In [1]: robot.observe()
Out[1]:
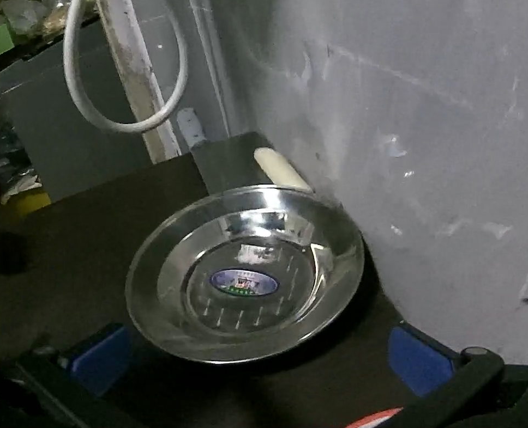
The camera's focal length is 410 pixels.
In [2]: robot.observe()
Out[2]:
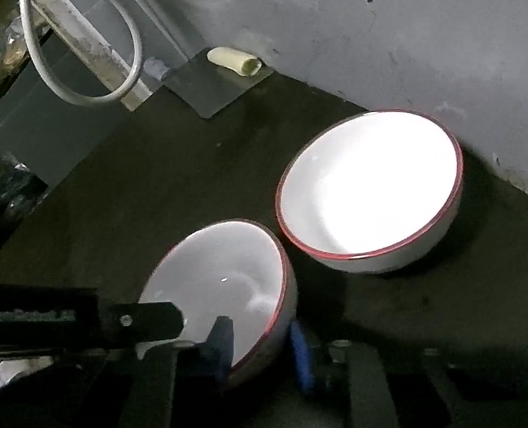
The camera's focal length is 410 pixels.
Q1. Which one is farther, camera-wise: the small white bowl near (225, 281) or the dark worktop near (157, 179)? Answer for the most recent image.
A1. Looks like the dark worktop.

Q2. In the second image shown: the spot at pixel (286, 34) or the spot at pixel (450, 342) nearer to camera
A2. The spot at pixel (450, 342) sits closer.

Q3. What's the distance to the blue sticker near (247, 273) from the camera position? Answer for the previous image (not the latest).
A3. The depth is 28.2 centimeters.

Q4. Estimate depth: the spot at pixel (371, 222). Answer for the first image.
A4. Looks like 23.5 centimeters.

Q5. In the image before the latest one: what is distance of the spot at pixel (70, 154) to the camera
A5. Close to 103.8 centimeters.

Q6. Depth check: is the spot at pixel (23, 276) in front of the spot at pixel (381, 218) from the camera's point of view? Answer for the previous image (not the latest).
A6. no

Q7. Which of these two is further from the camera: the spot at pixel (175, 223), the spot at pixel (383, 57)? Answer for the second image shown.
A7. The spot at pixel (175, 223), by depth.

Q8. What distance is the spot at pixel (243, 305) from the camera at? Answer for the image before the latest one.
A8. About 26.1 centimeters from the camera.

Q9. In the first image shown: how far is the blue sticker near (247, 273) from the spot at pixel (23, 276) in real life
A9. Somewhere around 22.6 centimeters.

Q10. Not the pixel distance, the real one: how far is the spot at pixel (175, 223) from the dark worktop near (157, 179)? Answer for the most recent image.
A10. I get 7.7 centimeters.

